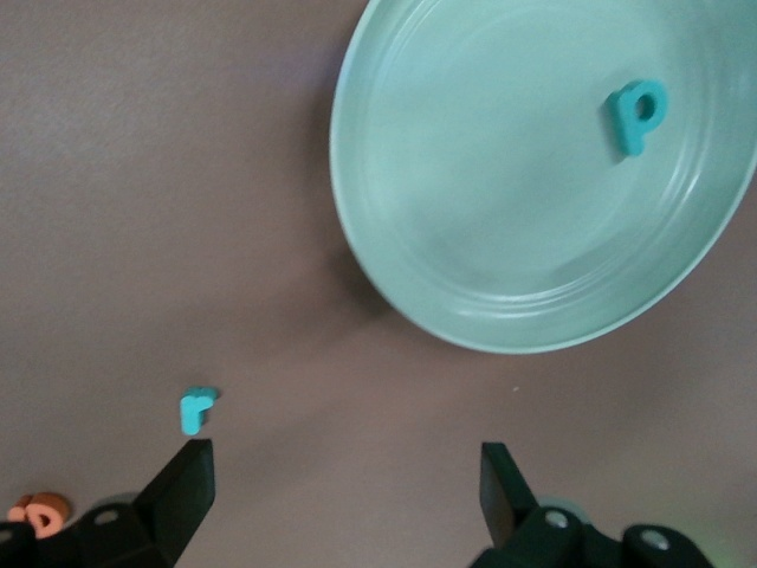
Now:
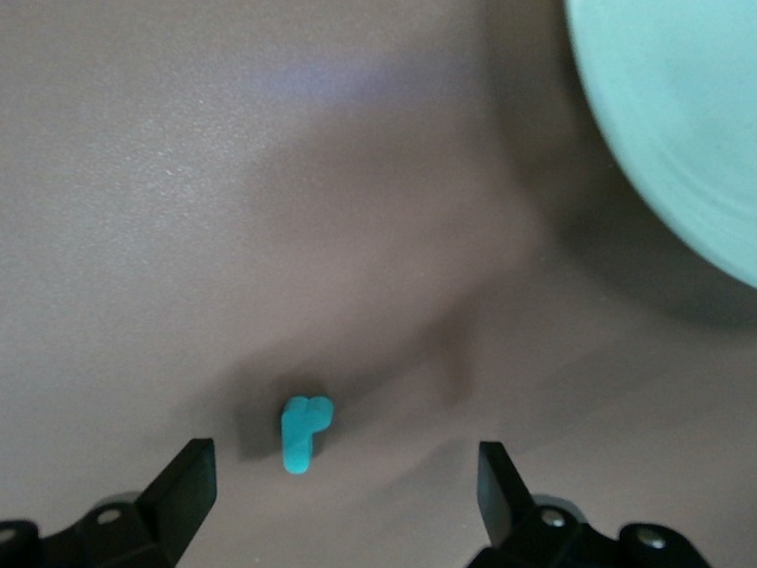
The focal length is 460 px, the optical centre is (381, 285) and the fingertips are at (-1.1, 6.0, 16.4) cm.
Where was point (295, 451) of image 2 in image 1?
[189, 421]
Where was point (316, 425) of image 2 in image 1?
[203, 405]
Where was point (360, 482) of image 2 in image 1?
[234, 438]
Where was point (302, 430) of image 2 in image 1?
[194, 408]
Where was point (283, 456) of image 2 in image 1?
[181, 423]
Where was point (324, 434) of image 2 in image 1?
[209, 410]
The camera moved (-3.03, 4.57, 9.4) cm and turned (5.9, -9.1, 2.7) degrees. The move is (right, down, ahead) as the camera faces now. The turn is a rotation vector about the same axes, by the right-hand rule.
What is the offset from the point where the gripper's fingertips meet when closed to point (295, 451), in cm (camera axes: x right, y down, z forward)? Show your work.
Match in image 1: (189, 421)
Lens distortion: small
Without the rotation = (189, 421) rotated by (-5.9, 9.1, -2.7) degrees = (272, 473)
Parallax in x = 272 - 295 = -23 px
Pixels from centre = 272 - 381 = -109 px
Depth = (focal length * move right - pixels from centre * move ahead) / parallax = (460 * (-3.03) - (-109) * 9.4) / (-23) = (-1393.8 - (-1024.6)) / (-23) = -369.2 / (-23) = 16.1 cm
Right of the camera = (x - centre x) * depth / focal length = (295 - 381) * 16.1 / 460 = -3.0 cm
Down from the camera = (y - centre y) * depth / focal length = (451 - 285) * 16.1 / 460 = 5.8 cm
Offset = (right, down, depth) - fingertips = (-3.0, 5.8, 16.1) - (-1.1, 6.0, 16.4) = (-1.9, -0.2, -0.3) cm
If I closed now, would that point be between the fingertips? yes
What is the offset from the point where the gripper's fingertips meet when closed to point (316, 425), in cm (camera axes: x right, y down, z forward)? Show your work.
Match in image 1: (203, 405)
Lens distortion: small
Without the rotation = (203, 405) rotated by (-5.9, 9.1, -2.7) degrees = (285, 457)
Parallax in y = 457 - 425 = 32 px
Pixels from centre = 457 - 285 = 172 px
Depth = (focal length * move down - pixels from centre * move ahead) / parallax = (460 * 4.57 - 172 * 9.4) / 32 = (2102.2 - 1616.8) / 32 = 485.4 / 32 = 15.2 cm
Right of the camera = (x - centre x) * depth / focal length = (316 - 381) * 15.2 / 460 = -2.1 cm
Down from the camera = (y - centre y) * depth / focal length = (425 - 285) * 15.2 / 460 = 4.6 cm
Offset = (right, down, depth) - fingertips = (-2.1, 4.6, 15.2) - (-1.1, 6.0, 16.4) = (-1.0, -1.4, -1.2) cm
If I closed now, would that point be between the fingertips? maybe
